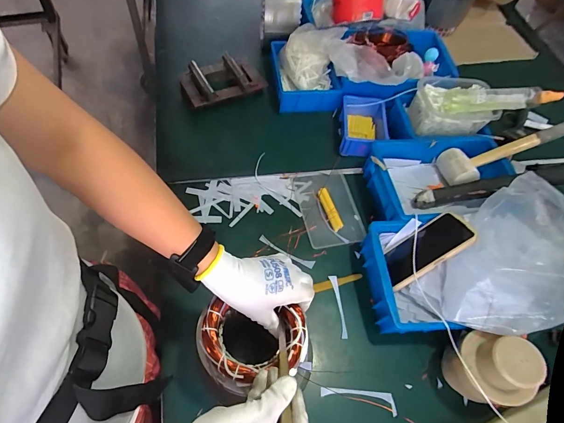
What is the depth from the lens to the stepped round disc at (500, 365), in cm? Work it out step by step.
Edge pixels: (440, 368), (547, 368)
Real size parallel to the image plane ≈ 16.6 cm
Size in the image = 547 - 440 = 107 px
Focal length ≈ 320 px
Depth = focal length × real size / size in the image = 320 × 16.6 / 107 = 49.6 cm
